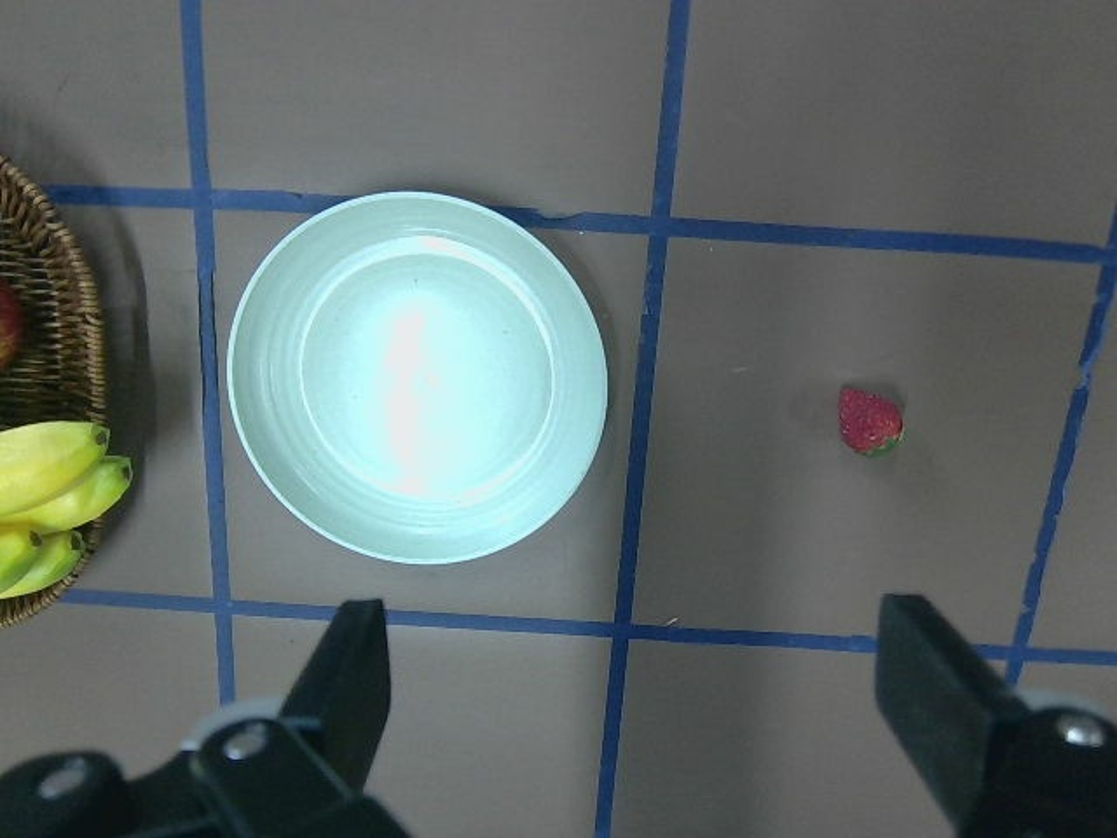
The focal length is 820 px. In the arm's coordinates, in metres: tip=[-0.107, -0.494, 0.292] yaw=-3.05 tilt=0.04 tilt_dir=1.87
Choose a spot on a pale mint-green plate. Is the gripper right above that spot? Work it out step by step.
Pale mint-green plate: at (416, 358)
Spot straight below the gripper: (601, 362)
Error right in the image ≈ -0.098 m
Error up in the image ≈ 0.001 m
Image right, in the arm's axes = (cos(yaw), sin(yaw)) = (cos(-3.05), sin(-3.05)) = (-0.996, -0.091)
Image up, in the arm's axes = (-sin(yaw), cos(yaw)) = (0.091, -0.996)
Move = error right × image right + error up × image up = -0.098 × (-0.996, -0.091) + 0.001 × (0.091, -0.996) = (0.098, 0.008) m
Goal = tip + move = (-0.107, -0.494) + (0.098, 0.008) = (-0.009, -0.486) m
Length of the move = √(0.098² + 0.008²) = 0.098 m
Lined up (within 0.02 m)? 0.098 ≥ 0.02, so no
